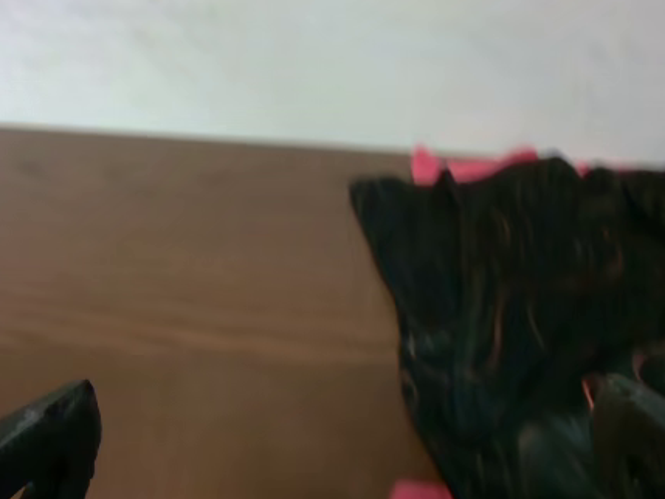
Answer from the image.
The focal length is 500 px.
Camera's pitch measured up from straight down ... 55 degrees
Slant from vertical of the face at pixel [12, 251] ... 90 degrees
